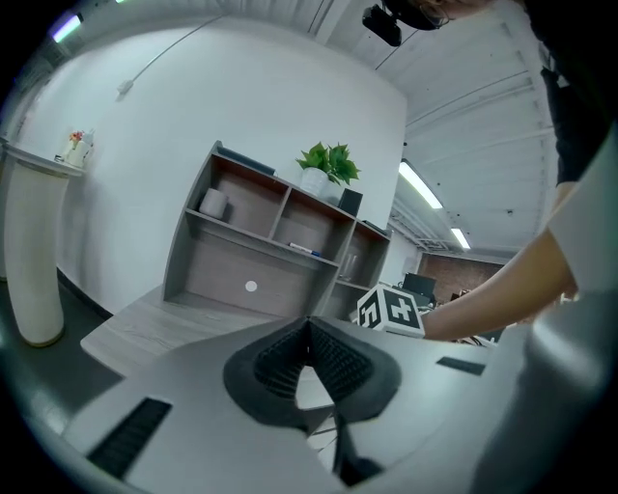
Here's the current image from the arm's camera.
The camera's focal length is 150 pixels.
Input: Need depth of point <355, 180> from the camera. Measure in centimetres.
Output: ~74.0 centimetres.
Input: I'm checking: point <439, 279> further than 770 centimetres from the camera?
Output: No.
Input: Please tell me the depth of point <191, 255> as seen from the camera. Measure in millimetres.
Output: ~506 millimetres.
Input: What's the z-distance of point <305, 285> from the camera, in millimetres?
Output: ~694 millimetres.
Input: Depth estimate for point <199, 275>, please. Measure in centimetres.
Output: ~52.6 centimetres.
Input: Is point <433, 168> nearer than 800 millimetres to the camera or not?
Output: No.
